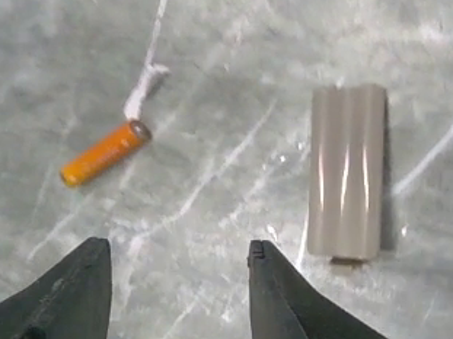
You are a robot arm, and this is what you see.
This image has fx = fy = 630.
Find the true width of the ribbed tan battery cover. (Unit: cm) around 2.3cm
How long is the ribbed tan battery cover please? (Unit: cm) around 5.6cm
